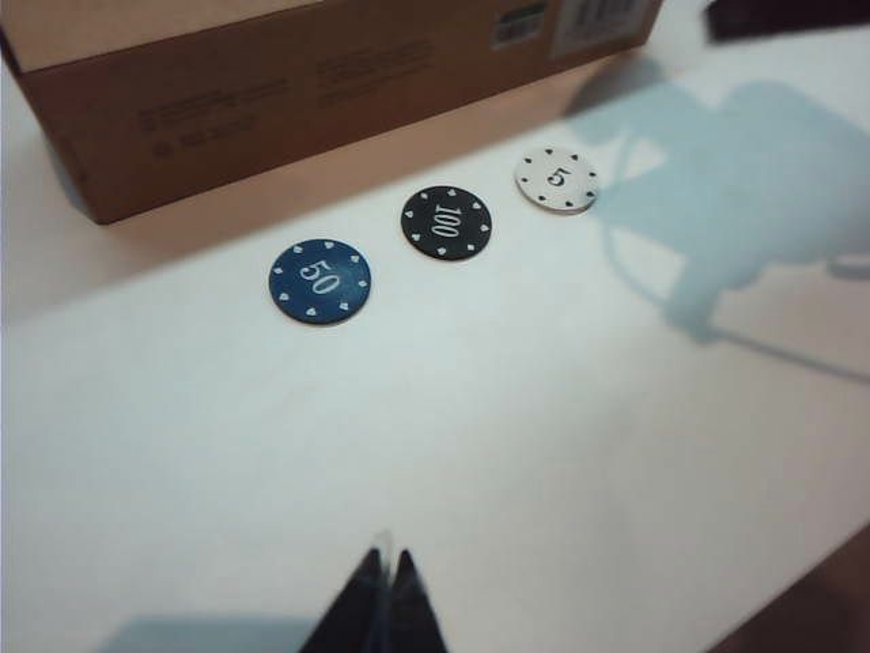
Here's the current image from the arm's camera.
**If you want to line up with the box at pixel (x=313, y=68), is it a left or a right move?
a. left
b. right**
a

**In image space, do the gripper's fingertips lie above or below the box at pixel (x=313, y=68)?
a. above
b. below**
b

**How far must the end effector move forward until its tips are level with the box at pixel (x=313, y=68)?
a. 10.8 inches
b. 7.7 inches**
b

